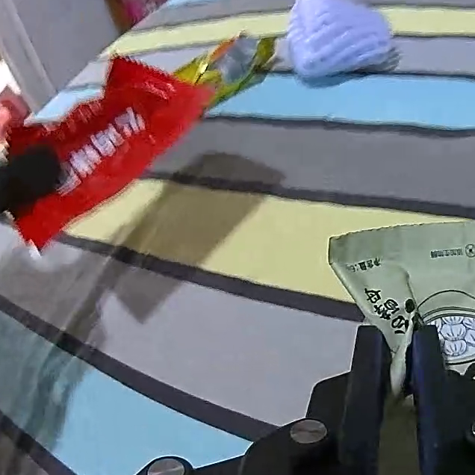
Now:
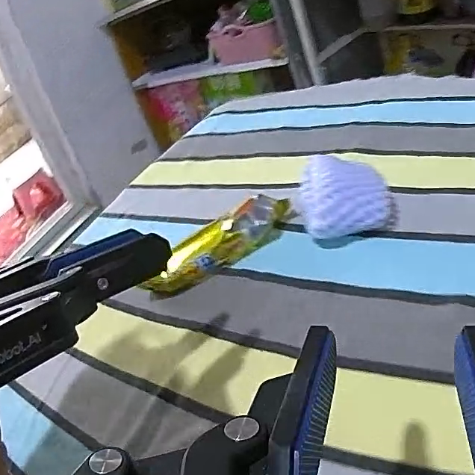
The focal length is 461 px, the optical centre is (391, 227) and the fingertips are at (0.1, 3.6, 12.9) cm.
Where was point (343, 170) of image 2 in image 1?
[341, 3]
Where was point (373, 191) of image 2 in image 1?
[372, 24]
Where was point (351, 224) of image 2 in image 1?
[346, 57]
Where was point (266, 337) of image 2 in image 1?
[247, 178]
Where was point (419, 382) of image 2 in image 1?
[436, 218]
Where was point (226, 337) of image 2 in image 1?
[200, 183]
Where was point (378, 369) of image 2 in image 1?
[385, 204]
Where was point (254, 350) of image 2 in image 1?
[233, 193]
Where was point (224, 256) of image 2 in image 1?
[199, 98]
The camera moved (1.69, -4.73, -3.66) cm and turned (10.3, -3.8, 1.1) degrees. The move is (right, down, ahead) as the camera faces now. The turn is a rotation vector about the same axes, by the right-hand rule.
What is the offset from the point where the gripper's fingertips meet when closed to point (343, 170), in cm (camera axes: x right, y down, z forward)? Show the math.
Match in image 1: (341, 3)
Lens distortion: too large to triangulate
Depth by eye ≈ 30.6 cm
Right of the camera = (x - centre x) * depth / focal length = (343 - 391) * 30.6 / 461 = -3.2 cm
Down from the camera = (y - centre y) * depth / focal length = (170 - 227) * 30.6 / 461 = -3.8 cm
From the fingertips = (right, down, depth) - fingertips = (-3.2, -3.8, 30.6) - (0.1, 3.6, 12.9) = (-3.3, -7.4, 17.7) cm
Between the fingers? no
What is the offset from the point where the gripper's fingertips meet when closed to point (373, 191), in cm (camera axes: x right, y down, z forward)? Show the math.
Match in image 1: (372, 24)
Lens distortion: too large to triangulate
Depth by eye ≈ 30.7 cm
Right of the camera = (x - centre x) * depth / focal length = (373 - 391) * 30.7 / 461 = -1.2 cm
Down from the camera = (y - centre y) * depth / focal length = (191 - 227) * 30.7 / 461 = -2.4 cm
From the fingertips = (right, down, depth) - fingertips = (-1.2, -2.4, 30.7) - (0.1, 3.6, 12.9) = (-1.3, -6.0, 17.8) cm
Between the fingers? no
